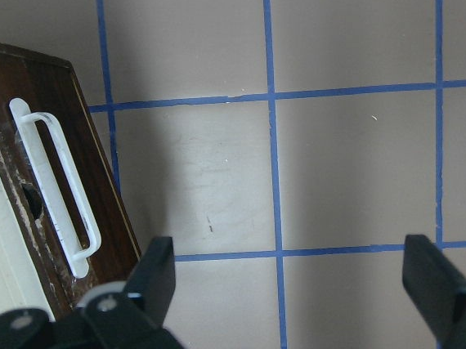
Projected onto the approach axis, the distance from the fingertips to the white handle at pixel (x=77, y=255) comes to 0.22 meters.
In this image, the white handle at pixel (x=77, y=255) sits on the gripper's left.
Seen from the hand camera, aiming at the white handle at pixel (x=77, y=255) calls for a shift down.
